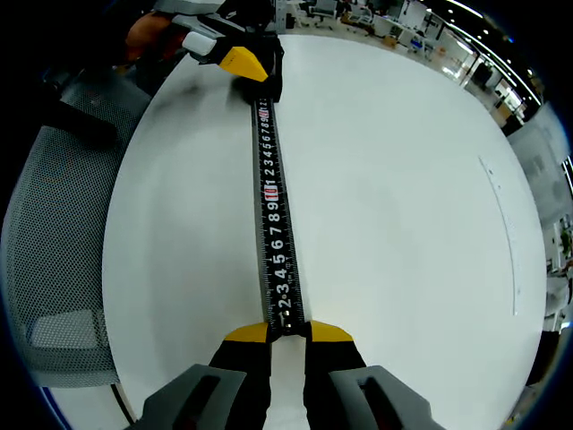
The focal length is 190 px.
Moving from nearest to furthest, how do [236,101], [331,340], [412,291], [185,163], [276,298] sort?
1. [331,340]
2. [276,298]
3. [412,291]
4. [185,163]
5. [236,101]

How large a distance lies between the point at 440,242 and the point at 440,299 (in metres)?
0.059

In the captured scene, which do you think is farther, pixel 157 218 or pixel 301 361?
pixel 157 218

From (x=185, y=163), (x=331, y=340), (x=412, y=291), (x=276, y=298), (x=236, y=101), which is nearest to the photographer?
(x=331, y=340)

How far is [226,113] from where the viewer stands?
185 millimetres

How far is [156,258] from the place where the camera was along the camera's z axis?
0.136 meters

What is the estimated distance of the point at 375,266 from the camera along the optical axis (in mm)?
141

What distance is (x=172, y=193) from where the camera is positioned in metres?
0.153

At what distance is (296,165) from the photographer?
0.537ft

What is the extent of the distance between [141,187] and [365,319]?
0.250 m

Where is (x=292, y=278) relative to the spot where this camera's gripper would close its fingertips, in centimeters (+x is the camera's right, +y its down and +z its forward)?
(-0.2, -3.0, -0.8)

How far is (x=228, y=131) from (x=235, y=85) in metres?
0.104

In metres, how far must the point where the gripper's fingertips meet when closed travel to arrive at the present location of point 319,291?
0.025

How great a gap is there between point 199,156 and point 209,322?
0.154 metres

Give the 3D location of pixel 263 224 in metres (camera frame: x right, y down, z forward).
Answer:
(-0.017, -0.003, 0.127)

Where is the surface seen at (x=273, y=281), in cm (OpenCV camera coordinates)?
(-1.0, 3.3, 11.5)

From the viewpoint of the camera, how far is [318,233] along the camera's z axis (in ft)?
0.482

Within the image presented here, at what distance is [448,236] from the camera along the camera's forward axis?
15.2cm

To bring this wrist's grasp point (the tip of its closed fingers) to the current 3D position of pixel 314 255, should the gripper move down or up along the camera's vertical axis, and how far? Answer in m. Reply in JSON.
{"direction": "up", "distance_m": 0.041}

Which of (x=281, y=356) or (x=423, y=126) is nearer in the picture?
(x=281, y=356)

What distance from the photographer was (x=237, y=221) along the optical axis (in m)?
0.147

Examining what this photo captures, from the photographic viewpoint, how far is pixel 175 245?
0.140 m

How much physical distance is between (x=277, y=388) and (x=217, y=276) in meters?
0.104

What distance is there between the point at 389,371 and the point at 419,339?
1.60 inches

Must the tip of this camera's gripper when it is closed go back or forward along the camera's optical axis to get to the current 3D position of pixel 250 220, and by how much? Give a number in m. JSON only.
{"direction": "forward", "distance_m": 0.022}

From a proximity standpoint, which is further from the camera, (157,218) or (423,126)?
(423,126)

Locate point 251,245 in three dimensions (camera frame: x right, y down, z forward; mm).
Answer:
(-29, 12, 143)
